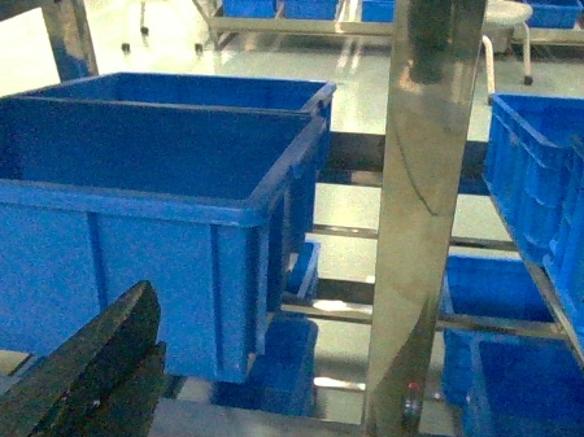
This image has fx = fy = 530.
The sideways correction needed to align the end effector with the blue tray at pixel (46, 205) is two hundred twenty-seven millimetres to the left.
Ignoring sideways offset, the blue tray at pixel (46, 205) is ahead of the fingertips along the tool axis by two hundred sixty-three millimetres.
